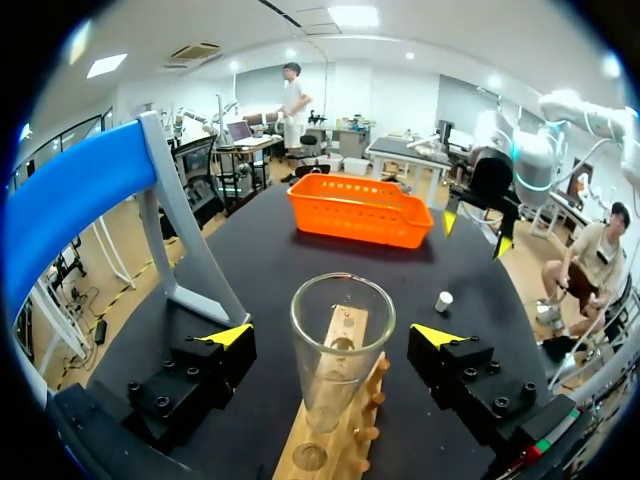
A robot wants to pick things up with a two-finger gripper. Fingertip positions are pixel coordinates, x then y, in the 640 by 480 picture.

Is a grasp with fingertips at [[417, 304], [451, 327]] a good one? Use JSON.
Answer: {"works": false, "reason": "misses"}

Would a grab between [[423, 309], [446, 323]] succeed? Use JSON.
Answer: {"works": false, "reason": "misses"}

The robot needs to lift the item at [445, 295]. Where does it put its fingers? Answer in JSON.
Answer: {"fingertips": [[430, 299], [452, 312]]}

